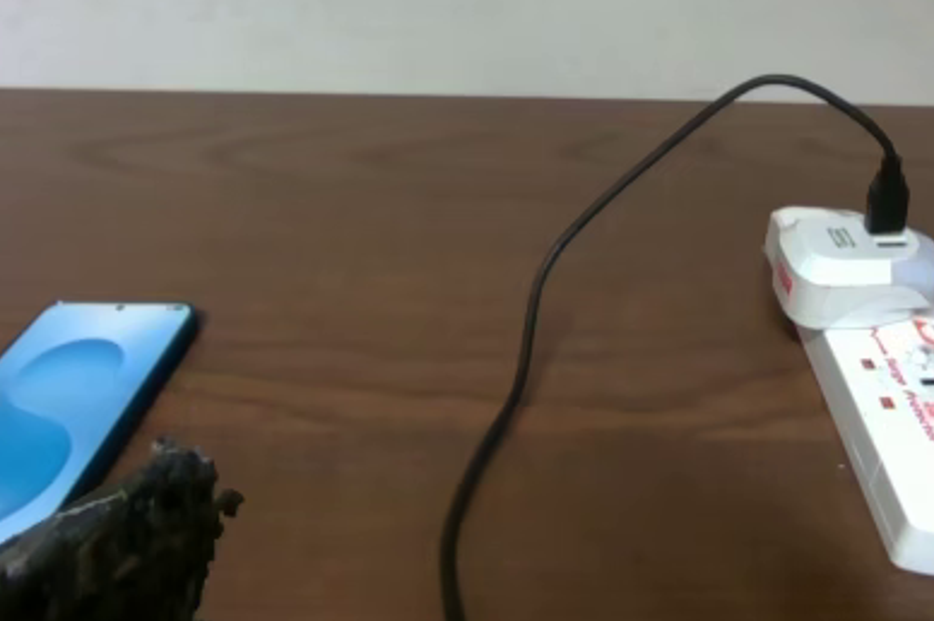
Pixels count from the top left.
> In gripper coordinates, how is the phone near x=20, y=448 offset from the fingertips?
21.1 centimeters left; 12.9 centimeters down; 15.8 centimeters forward
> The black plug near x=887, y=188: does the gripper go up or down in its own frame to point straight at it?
Down
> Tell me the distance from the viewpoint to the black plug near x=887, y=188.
33.3 centimeters
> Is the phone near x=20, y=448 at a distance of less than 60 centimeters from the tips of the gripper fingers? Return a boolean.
True
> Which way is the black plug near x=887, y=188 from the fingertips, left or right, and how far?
13.3 centimeters right
